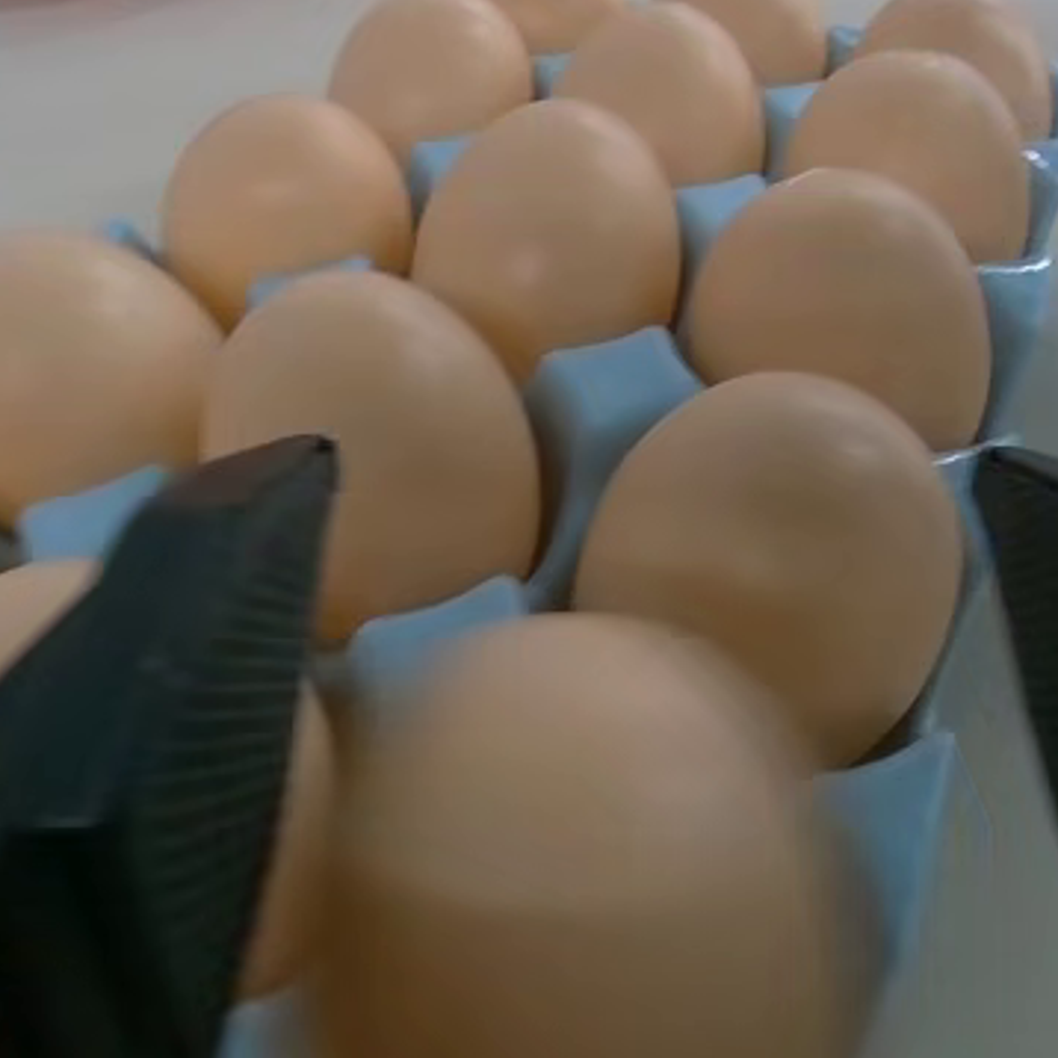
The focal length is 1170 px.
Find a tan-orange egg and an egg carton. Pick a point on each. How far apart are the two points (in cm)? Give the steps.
Tan-orange egg: at (914, 119), depth ≈ 18.2 cm
Egg carton: at (908, 808), depth ≈ 10.0 cm
Offset in the image plane ≈ 8.3 cm
Depth offset = 18.2 - 10.0 = 8.2 cm
Straight-line distance = √(offset in the image plane² + depth offset²) = √(8.3² + 8.2²) = 11.7 cm
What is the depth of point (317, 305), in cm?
13.7
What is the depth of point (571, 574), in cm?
13.4
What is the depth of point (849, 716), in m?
0.118
